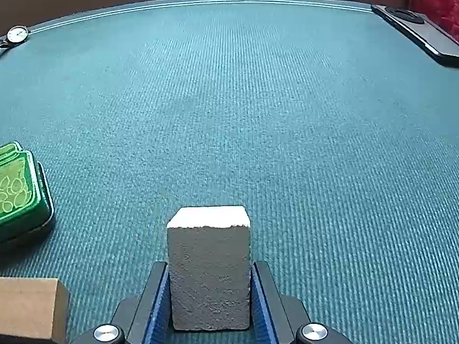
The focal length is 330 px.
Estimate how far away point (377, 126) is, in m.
0.193
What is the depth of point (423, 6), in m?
0.391
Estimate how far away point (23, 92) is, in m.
0.255
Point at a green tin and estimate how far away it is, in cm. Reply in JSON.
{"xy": [12, 209], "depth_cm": 13.7}
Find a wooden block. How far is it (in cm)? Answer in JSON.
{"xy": [206, 240], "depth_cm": 11.2}
